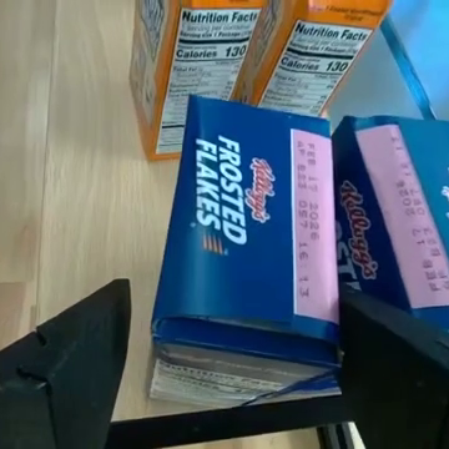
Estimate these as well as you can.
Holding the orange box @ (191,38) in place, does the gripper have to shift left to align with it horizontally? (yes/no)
yes
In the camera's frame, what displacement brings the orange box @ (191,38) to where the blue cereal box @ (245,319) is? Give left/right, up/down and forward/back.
right by 0.4 inches / down by 4.0 inches / back by 3.7 inches
